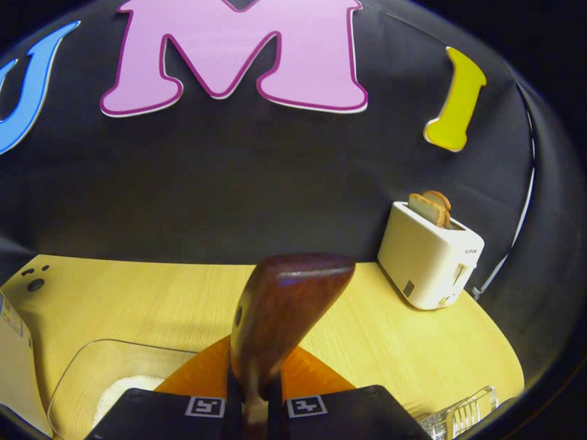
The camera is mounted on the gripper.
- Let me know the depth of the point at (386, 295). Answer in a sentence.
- From where the picture was taken, the point at (386, 295) is about 16.0 inches away.
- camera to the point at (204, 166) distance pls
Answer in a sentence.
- From where the picture was taken, the point at (204, 166) is about 11.9 inches away.
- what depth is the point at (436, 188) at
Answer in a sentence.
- The point at (436, 188) sits 17.8 inches from the camera.
